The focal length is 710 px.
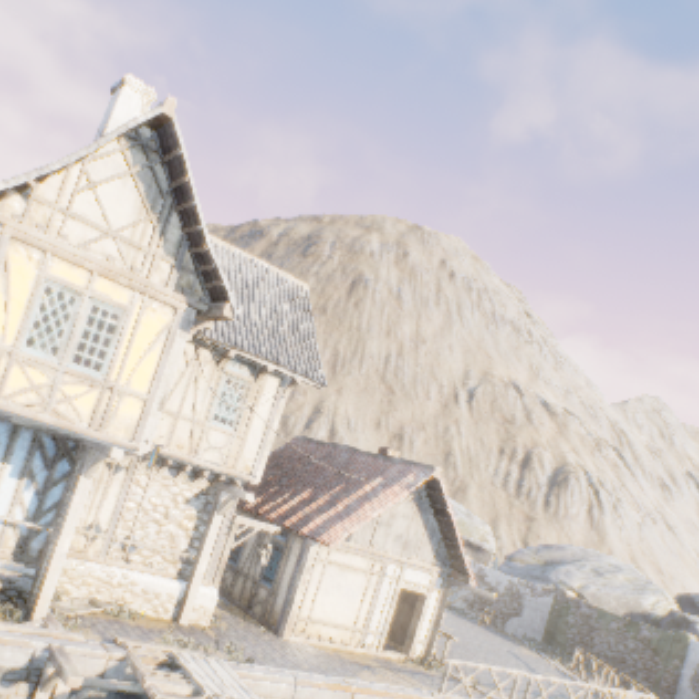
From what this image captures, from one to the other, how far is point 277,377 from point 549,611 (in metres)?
26.3

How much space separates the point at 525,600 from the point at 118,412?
104ft

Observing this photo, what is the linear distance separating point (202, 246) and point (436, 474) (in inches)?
443

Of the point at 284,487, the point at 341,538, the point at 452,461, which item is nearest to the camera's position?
the point at 341,538

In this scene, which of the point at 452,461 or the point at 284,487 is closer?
the point at 284,487

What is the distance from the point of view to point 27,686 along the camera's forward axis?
38.8 ft

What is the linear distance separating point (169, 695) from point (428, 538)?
12.3 m

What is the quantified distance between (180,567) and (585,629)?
25805 millimetres

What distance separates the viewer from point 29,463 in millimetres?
13831

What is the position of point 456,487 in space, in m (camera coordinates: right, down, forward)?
(9.55, 13.04, 66.50)

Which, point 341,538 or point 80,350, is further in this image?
point 341,538

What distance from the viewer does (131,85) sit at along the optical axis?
56.3 feet

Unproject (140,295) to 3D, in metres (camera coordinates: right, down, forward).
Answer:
(-4.01, -1.00, 13.14)

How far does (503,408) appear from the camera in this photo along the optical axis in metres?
81.4

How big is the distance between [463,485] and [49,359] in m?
58.4

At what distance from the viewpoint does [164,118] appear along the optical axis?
496 inches

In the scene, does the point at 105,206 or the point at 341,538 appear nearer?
the point at 105,206

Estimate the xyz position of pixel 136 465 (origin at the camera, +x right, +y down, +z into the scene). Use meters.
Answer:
(-5.35, 2.89, 16.83)

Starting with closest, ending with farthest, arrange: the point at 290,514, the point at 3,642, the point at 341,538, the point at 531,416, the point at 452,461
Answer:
1. the point at 3,642
2. the point at 341,538
3. the point at 290,514
4. the point at 452,461
5. the point at 531,416

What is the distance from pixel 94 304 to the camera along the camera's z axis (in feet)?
41.3

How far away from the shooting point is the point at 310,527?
66.6ft

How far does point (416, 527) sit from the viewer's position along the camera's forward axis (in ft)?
72.6

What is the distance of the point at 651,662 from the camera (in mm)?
33111
